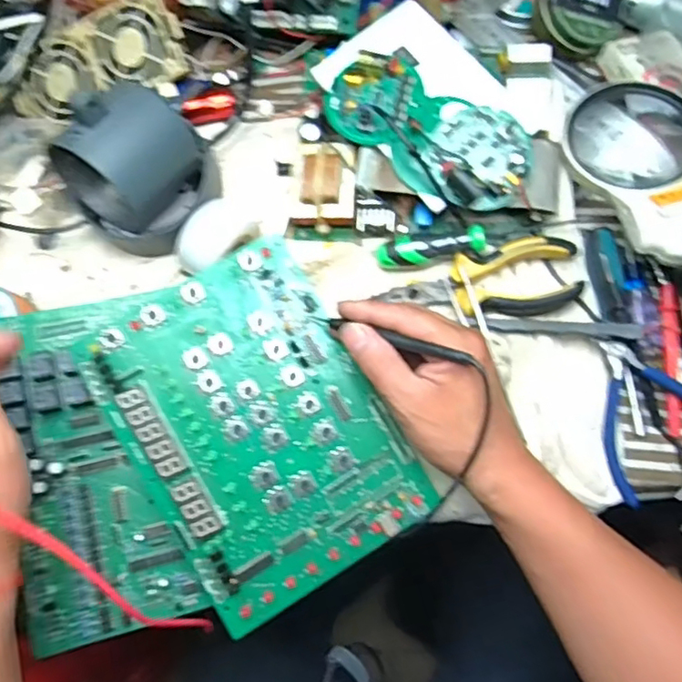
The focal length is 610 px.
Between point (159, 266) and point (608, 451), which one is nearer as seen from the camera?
point (608, 451)

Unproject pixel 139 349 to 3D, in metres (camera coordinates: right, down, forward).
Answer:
(-0.134, 0.005, 0.409)

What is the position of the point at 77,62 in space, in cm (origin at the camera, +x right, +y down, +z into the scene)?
(-20.5, -21.7, 47.9)

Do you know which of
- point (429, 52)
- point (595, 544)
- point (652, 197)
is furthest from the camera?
point (429, 52)

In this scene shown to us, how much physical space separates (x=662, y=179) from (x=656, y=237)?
0.199 ft

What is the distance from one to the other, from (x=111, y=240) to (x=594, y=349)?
1.222ft

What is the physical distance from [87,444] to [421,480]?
0.765 feet

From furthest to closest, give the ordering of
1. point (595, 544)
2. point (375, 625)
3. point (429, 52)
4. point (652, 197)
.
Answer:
point (375, 625) > point (429, 52) > point (652, 197) > point (595, 544)

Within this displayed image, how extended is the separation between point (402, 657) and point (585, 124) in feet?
3.15

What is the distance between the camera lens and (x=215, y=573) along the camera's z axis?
1.288ft

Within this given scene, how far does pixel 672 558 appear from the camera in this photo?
2.955 ft

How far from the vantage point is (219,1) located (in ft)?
1.51

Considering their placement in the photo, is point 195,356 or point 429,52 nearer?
point 195,356

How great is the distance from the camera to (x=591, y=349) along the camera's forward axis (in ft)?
1.41

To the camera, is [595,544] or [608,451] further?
[608,451]

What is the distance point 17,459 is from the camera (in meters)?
0.30

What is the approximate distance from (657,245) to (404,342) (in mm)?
179

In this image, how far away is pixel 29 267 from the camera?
1.625 feet

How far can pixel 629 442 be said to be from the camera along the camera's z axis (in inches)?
16.91

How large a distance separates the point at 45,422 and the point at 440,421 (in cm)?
27.3

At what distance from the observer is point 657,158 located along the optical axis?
44.4 centimetres

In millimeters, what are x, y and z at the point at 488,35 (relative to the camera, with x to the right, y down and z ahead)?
(117, -242, 482)

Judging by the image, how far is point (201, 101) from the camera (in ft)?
1.64
